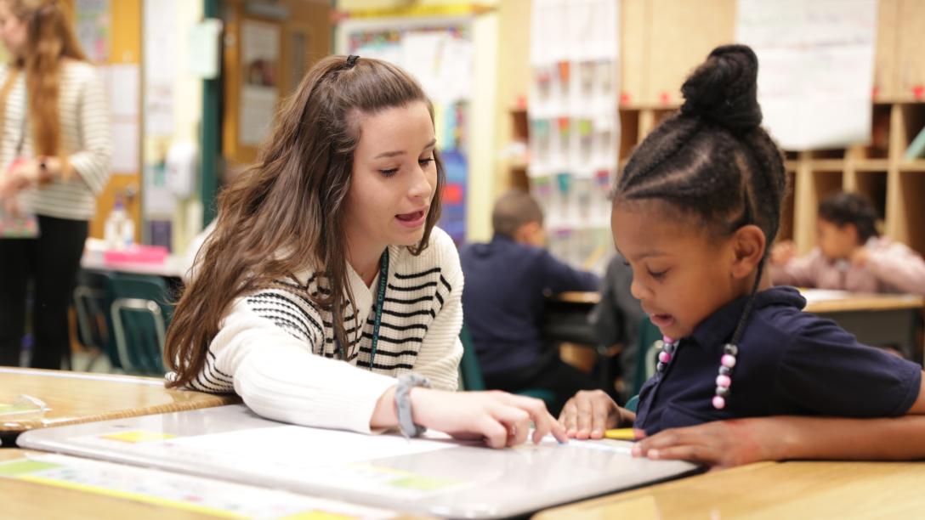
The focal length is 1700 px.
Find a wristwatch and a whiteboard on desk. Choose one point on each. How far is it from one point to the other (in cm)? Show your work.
Wristwatch: at (406, 404), depth ≈ 170.9 cm
Whiteboard on desk: at (365, 460), depth ≈ 157.9 cm
Gap across the image ≈ 5.5 cm
Depth gap = 170.9 - 157.9 = 13.0 cm
Total distance = √(gap across the image² + depth gap²) = √(5.5² + 13.0²) = 14.1 cm
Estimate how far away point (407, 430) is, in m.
1.707
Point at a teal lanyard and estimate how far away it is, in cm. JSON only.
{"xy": [377, 309], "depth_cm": 210.6}
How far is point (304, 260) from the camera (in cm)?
200.0
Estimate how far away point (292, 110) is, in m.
2.104
